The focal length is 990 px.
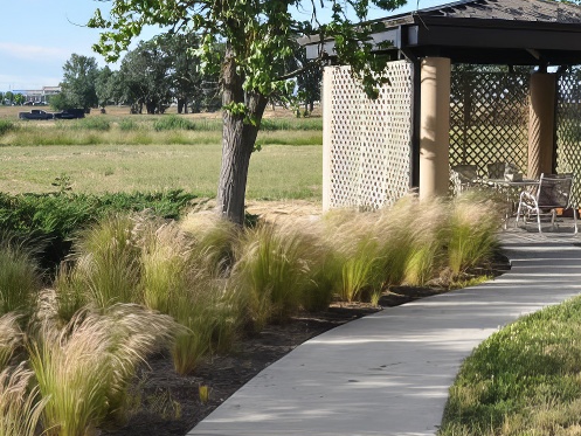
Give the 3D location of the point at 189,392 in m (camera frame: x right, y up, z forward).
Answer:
(-0.62, -1.08, 6.24)

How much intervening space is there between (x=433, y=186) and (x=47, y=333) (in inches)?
318

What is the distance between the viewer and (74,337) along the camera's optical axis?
5368 mm

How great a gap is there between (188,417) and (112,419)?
46 centimetres

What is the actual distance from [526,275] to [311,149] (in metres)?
33.4

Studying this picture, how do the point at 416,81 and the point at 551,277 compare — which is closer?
the point at 551,277

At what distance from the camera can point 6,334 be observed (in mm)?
5925

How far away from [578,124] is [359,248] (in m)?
8.83

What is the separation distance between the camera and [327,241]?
29.5 ft

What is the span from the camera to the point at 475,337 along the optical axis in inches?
306

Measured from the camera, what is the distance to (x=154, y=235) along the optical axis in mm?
8179

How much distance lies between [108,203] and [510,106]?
27.3ft

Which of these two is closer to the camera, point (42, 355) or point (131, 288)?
point (42, 355)

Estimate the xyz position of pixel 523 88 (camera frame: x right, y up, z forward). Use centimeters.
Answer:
(407, 227, 1714)

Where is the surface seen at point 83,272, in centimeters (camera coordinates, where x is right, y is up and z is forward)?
(-158, -42, 763)

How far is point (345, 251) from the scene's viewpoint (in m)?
9.02

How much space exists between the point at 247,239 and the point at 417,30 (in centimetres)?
497

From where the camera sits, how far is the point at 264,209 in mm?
18684

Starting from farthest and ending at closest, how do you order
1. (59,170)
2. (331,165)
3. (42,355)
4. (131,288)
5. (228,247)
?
1. (59,170)
2. (331,165)
3. (228,247)
4. (131,288)
5. (42,355)

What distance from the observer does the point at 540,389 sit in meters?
6.19

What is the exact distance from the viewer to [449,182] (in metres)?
14.1

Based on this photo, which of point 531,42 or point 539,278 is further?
point 531,42

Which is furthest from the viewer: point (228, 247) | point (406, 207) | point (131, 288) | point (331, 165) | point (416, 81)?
point (331, 165)
